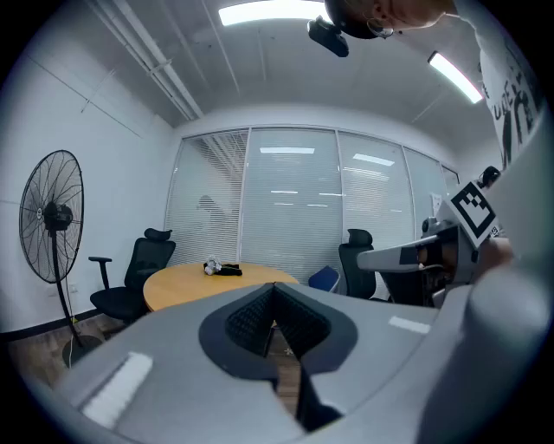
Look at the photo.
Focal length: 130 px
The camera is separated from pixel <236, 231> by 1.38 meters.
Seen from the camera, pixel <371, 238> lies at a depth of 1.13 meters.
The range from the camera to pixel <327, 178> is 1.38 meters.
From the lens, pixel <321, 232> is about 1.31 meters away.
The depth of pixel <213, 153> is 1.54 meters.
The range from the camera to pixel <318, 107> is 1.53 meters.
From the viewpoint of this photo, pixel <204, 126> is 1.59 meters away.
